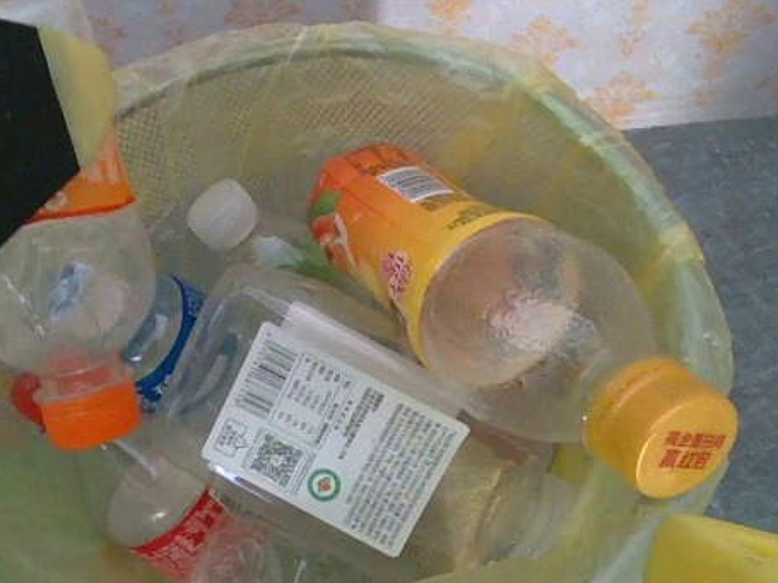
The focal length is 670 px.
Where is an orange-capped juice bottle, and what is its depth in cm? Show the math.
Position in the image: (520, 312)
Edge pixels: (474, 412), (564, 233)
Size in pixels = √((564 - 474)² + (412 - 233)²) = 200 px
True size ≈ 6.1 cm
Depth = focal length × true size / size in pixels = 670 × 6.1 / 200 = 20.4 cm
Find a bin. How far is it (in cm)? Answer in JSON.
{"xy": [255, 103], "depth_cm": 30.3}
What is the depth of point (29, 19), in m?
0.163
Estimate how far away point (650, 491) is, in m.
0.155
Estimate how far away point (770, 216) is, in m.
0.525
